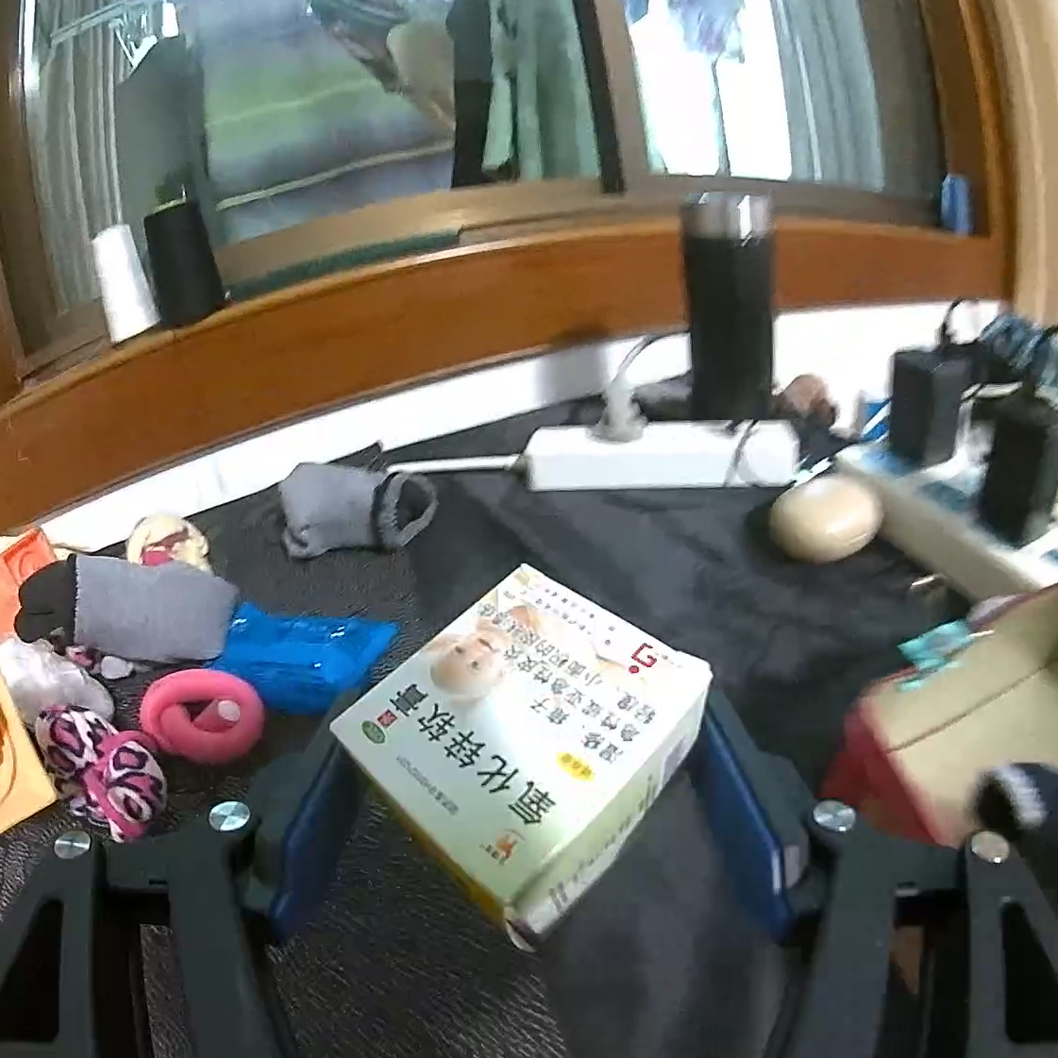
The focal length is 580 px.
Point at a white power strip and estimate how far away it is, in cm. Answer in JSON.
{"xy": [675, 454], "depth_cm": 37.1}
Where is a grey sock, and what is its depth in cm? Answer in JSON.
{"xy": [334, 505], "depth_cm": 33.5}
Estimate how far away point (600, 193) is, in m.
0.586
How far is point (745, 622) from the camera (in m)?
0.259
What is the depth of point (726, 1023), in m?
0.116
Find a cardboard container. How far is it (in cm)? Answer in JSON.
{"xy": [533, 730], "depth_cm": 8.8}
